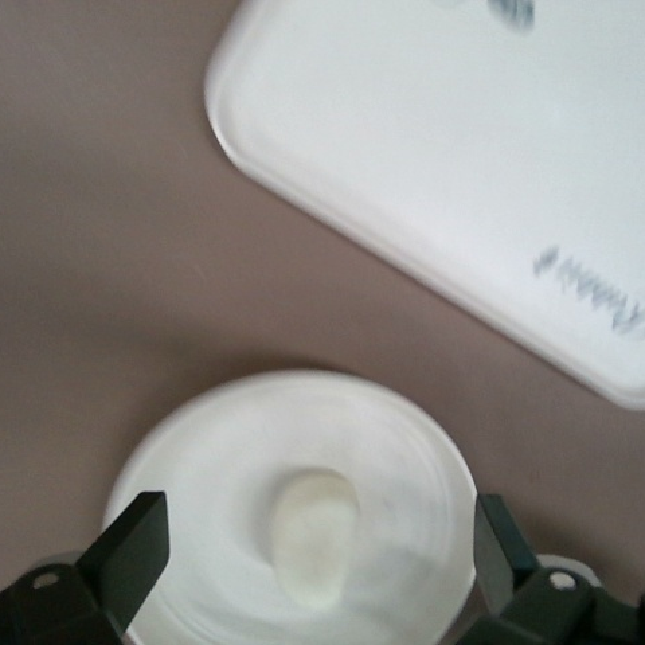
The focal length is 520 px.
- How far away from the fingertips is the pale bun at (313, 531)? Use meters.
- about 0.127 meters
- How far away from the fingertips is the plate at (188, 458)? Use meters.
- about 0.125 meters
- How far away from the fingertips is the tray at (509, 176)? Use meters.
- about 0.197 meters
